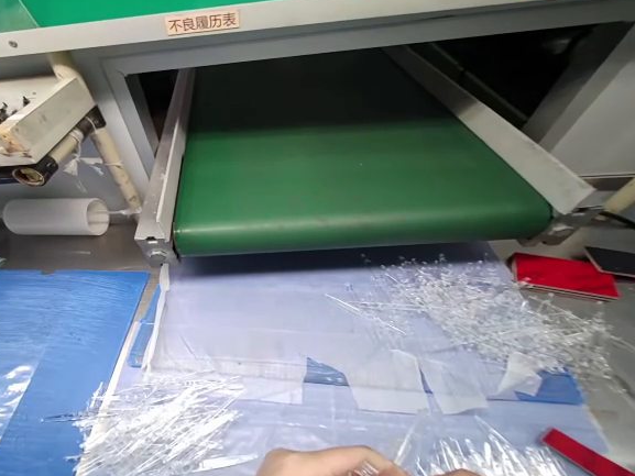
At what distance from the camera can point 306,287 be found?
511 millimetres

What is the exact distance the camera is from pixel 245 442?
333mm

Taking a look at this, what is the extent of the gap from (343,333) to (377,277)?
12.9 cm

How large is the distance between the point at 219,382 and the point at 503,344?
0.325 metres

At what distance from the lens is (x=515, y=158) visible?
20.49 inches

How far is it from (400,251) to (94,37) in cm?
52.3

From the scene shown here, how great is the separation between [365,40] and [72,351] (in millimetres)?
605

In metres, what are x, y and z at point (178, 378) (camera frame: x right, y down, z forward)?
(-0.158, 0.221, 0.370)

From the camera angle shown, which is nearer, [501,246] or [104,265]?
[104,265]

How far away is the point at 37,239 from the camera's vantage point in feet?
1.760

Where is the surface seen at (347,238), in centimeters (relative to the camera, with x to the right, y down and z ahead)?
(3.3, 0.1, 44.3)

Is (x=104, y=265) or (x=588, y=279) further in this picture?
(x=588, y=279)

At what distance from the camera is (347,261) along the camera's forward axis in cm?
55.9

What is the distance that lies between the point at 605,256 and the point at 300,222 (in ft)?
1.470

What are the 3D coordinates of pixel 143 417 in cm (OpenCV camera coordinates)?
(-17.3, 24.9, 30.9)

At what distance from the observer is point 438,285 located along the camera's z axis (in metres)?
0.516

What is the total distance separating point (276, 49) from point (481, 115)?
0.313 metres

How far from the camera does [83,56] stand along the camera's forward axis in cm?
38.2

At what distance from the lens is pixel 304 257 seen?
0.551 m

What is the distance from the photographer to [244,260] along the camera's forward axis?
53.3 cm
